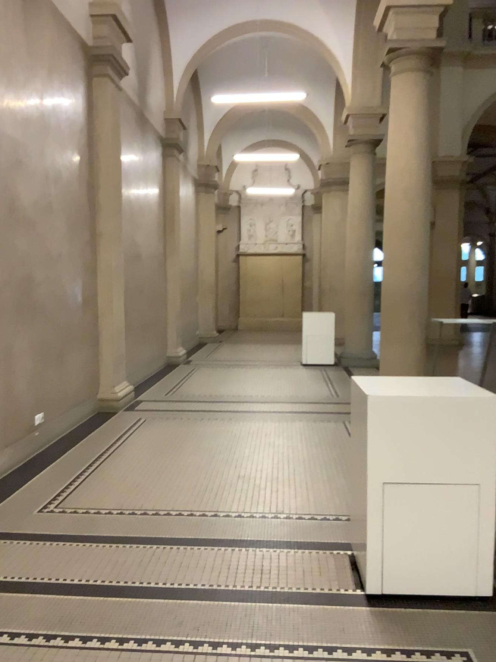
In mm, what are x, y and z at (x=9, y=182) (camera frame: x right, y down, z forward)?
(-1901, -1186, 4769)

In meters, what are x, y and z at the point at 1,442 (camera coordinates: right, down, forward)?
(-1.94, 0.88, 4.69)

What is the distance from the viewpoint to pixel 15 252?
4.87 m

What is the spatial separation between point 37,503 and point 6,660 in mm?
1811

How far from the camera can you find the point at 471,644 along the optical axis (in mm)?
2518

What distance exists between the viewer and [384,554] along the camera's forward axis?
9.43ft

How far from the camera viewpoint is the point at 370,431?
282cm

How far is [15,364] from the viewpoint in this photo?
4884mm

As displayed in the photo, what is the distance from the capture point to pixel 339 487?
439cm

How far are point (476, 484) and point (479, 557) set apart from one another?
36cm

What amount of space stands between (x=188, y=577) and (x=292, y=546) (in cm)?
67

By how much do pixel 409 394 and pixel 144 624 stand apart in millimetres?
1607

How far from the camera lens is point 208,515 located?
12.8 feet

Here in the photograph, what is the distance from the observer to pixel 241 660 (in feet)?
7.83

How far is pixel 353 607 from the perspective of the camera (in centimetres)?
277

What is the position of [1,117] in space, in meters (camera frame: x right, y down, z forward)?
(-1.92, -1.66, 4.66)

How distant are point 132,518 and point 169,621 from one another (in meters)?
1.26

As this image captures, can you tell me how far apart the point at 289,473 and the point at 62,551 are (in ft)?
6.27
